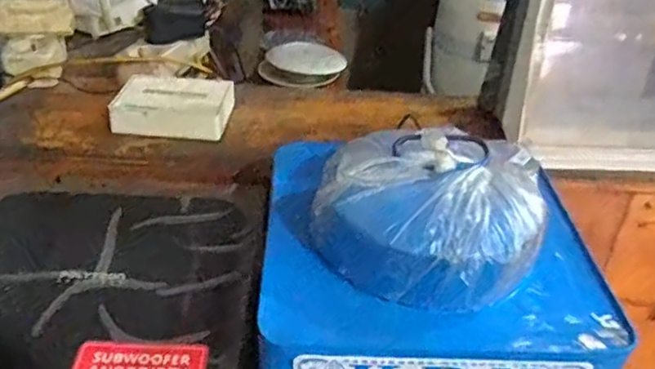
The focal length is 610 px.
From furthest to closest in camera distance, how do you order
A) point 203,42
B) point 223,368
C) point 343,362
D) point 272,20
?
point 272,20 > point 203,42 > point 223,368 > point 343,362

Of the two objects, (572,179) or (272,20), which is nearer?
(572,179)

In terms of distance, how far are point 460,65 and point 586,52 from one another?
266 mm

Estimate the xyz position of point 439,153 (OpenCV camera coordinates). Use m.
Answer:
(0.077, -0.021, 0.419)

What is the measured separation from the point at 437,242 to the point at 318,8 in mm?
1724

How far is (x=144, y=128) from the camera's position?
2.055 feet

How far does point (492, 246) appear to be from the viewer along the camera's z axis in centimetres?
38.0

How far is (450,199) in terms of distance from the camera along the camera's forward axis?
1.288 feet

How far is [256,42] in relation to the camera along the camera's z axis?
1564 mm

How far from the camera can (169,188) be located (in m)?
0.579

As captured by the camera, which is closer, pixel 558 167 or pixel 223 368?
pixel 223 368

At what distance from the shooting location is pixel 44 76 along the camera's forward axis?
0.714 m

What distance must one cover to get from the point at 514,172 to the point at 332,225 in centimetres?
13.1

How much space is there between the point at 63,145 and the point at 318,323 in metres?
0.362

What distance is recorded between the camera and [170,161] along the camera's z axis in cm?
60.4

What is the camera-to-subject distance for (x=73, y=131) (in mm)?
625

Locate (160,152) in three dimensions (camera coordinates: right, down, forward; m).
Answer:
(-0.166, -0.032, 0.612)

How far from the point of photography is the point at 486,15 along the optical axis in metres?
0.843

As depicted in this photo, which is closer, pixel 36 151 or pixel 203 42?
pixel 36 151

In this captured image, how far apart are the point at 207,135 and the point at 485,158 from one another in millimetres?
304

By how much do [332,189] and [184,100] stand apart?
0.291 meters

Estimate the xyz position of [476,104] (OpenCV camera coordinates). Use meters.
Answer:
(0.176, -0.094, 0.725)

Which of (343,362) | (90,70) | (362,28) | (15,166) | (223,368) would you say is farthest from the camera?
(362,28)
